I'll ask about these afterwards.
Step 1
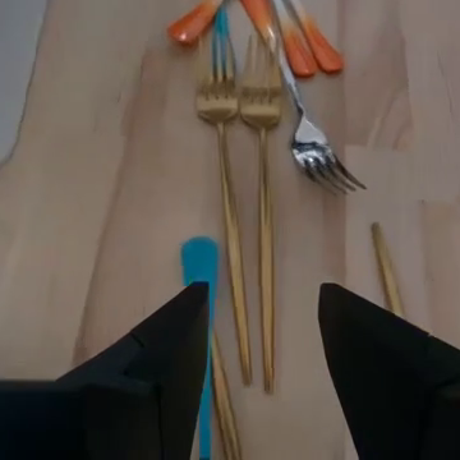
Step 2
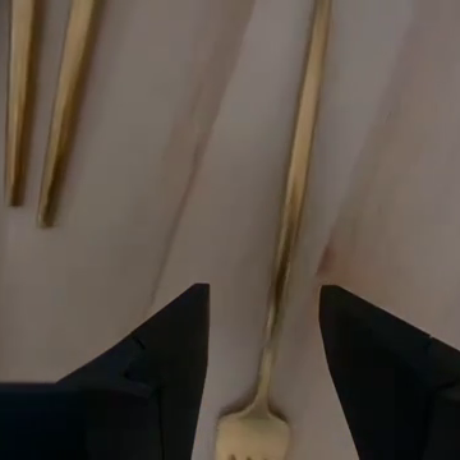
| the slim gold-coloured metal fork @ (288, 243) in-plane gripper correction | Right by 0.7 centimetres; up by 0.8 centimetres. |
